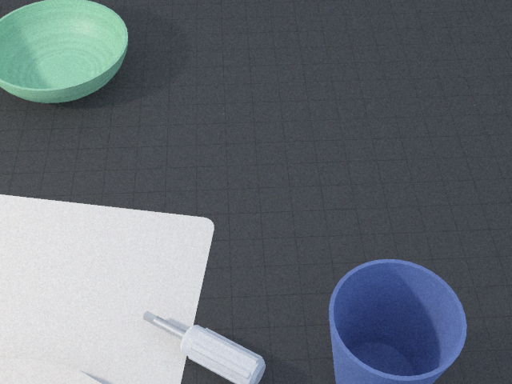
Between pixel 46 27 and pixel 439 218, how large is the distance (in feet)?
1.570

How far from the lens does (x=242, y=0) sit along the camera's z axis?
84.5 cm

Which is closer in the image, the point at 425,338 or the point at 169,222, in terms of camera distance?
the point at 425,338

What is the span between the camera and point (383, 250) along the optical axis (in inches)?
23.97

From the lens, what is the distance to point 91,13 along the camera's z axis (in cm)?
76.8

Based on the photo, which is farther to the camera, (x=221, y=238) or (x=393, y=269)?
(x=221, y=238)

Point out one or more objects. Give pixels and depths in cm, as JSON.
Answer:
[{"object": "bowl", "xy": [60, 50], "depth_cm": 77.4}, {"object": "cup", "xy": [394, 325], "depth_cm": 52.8}]

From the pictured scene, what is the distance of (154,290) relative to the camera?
581 mm

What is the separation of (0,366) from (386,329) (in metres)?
0.297

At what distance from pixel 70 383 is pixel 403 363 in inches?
10.06

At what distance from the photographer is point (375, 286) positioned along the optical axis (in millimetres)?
500

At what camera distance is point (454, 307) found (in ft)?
1.530

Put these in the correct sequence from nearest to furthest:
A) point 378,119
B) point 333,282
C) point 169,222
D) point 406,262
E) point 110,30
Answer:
point 406,262, point 333,282, point 169,222, point 378,119, point 110,30

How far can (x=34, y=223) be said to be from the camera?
625mm

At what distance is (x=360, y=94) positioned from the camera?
2.423 ft

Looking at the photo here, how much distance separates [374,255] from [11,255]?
31.9 centimetres

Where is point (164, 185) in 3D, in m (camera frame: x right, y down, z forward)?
(-0.088, -0.007, 0.655)

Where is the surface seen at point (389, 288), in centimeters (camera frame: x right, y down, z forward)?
(9.8, 7.1, 50.2)
